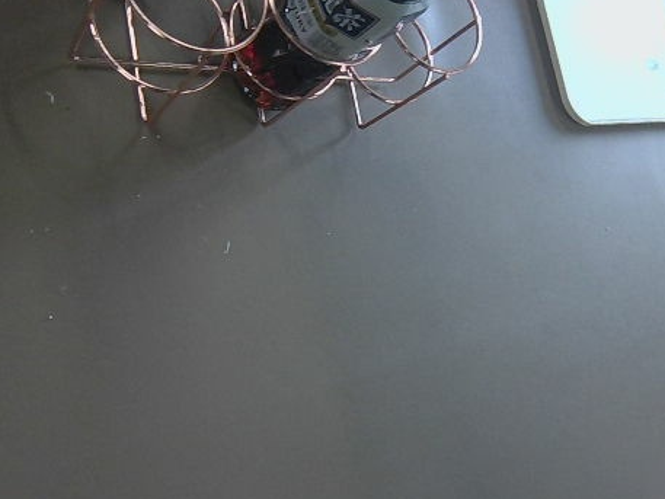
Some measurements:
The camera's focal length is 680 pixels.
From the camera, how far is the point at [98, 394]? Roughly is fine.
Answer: 411 mm
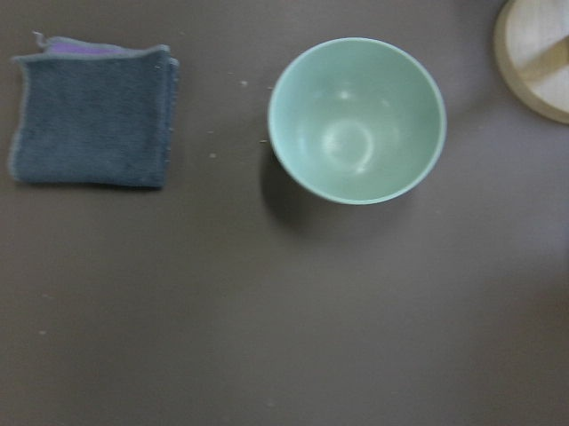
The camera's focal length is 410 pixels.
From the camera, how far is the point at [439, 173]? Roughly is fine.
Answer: 367 mm
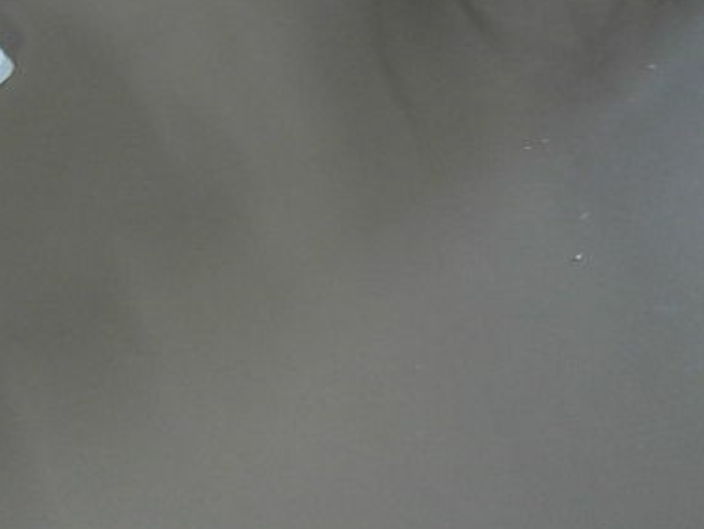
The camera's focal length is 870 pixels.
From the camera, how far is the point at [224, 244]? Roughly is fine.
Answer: 373 mm
